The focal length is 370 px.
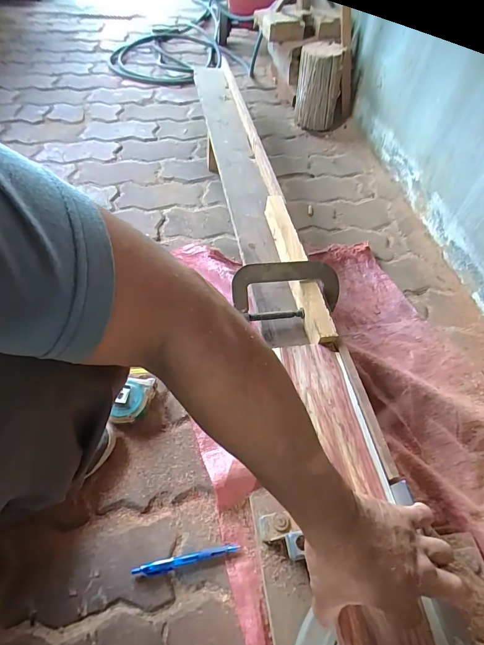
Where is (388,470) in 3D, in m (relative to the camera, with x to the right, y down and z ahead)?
(0.179, 0.180, 0.445)

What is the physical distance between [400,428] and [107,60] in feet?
5.303

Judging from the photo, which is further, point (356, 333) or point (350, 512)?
point (356, 333)

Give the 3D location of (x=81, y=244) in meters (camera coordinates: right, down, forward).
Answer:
(-0.074, -0.036, 0.169)

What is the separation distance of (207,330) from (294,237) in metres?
0.474

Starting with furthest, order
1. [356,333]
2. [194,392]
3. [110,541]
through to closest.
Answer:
[356,333], [110,541], [194,392]

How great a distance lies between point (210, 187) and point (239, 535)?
32.23 inches

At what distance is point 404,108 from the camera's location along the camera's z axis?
1004 mm

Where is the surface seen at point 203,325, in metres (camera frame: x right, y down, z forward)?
(-0.023, 0.002, 0.220)

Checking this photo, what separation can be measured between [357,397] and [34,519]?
1.553 ft

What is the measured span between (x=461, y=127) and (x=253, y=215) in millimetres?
497

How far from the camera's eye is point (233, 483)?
0.537 m

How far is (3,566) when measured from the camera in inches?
18.77

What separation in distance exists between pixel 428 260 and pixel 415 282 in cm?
9.2

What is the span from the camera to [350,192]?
1038mm

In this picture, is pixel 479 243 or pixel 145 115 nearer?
pixel 479 243

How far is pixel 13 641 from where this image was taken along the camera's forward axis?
435 mm

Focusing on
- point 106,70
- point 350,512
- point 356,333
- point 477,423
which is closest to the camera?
point 350,512

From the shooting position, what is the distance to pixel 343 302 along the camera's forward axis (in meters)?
0.774

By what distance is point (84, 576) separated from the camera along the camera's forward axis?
0.477m

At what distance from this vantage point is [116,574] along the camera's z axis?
47.9 centimetres

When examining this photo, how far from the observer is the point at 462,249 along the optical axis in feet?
2.716

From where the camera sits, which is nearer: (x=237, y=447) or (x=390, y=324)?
(x=237, y=447)
